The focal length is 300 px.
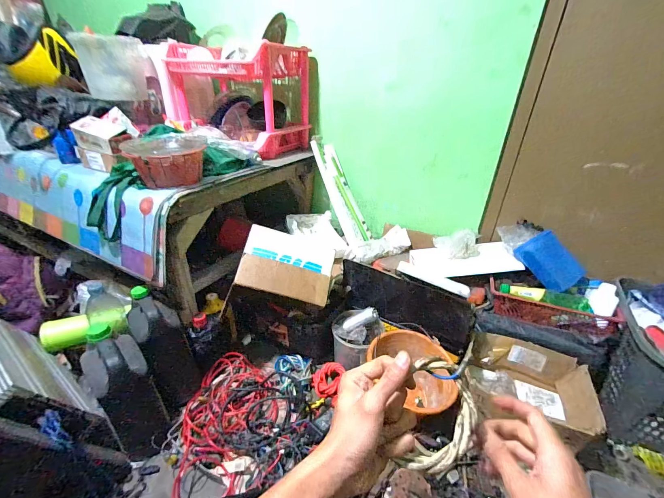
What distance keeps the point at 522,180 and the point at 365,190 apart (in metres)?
0.561

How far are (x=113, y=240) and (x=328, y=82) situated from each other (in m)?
0.893

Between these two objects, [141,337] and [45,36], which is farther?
[45,36]

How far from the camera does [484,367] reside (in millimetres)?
944

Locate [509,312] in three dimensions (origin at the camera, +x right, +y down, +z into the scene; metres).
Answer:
(0.553, 0.199, 0.946)

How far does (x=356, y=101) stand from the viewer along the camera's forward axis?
114.1 centimetres

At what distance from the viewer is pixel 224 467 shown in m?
0.741

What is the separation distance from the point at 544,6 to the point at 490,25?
0.420 feet

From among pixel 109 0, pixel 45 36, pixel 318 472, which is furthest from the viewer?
pixel 109 0

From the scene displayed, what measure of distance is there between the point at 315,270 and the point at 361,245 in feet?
1.091

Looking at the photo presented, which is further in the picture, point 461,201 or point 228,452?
point 461,201

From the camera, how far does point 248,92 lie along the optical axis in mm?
1286

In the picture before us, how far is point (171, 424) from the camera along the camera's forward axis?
2.651 ft

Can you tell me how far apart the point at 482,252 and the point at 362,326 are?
1.573 feet

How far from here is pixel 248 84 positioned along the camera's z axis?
1.296 meters

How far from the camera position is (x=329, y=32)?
1040 millimetres

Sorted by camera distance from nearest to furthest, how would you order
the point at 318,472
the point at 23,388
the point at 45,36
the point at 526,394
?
the point at 318,472, the point at 23,388, the point at 526,394, the point at 45,36

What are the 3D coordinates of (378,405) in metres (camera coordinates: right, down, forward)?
(0.041, 0.138, 0.268)

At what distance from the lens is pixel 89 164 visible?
93.3 centimetres

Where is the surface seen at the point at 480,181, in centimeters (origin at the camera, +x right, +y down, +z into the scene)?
(51.6, -23.6, 105.3)

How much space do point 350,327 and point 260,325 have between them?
30.8 cm

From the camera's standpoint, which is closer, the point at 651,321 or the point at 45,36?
the point at 651,321

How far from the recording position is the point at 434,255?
1047 millimetres
